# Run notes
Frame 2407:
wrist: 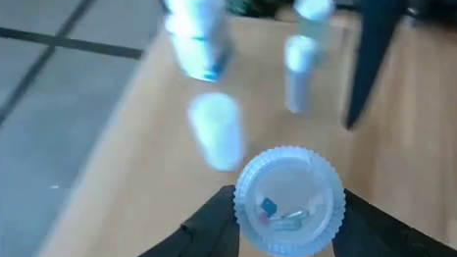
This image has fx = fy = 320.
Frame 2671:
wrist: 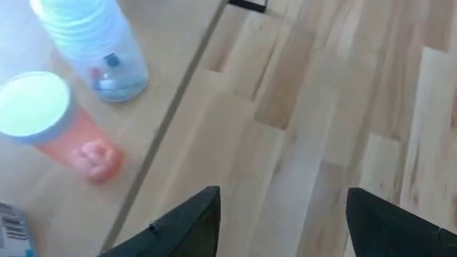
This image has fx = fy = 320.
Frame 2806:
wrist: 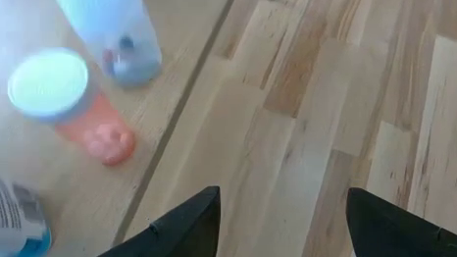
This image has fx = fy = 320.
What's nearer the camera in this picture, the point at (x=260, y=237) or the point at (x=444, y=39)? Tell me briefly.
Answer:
That's the point at (x=260, y=237).
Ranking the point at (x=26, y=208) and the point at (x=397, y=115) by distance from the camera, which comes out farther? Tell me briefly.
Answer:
The point at (x=397, y=115) sits farther back.
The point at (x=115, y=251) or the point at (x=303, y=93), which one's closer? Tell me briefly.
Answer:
The closer one is the point at (x=115, y=251).
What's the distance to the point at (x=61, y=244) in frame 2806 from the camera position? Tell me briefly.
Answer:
Roughly 0.153 m.
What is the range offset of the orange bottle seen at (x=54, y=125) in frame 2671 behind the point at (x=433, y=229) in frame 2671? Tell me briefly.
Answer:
Approximately 0.050 m.
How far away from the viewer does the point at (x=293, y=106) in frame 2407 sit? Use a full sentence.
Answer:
The camera is 0.272 m from the point at (x=293, y=106) in frame 2407.
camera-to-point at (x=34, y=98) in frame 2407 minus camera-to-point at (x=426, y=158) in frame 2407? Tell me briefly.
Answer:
Around 1.295 m deeper.
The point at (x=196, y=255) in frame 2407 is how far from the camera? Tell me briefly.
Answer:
Somewhere near 0.061 m.
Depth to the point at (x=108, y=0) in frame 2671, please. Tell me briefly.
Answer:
The depth is 0.147 m.
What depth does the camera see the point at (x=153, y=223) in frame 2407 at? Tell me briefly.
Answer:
About 0.243 m.
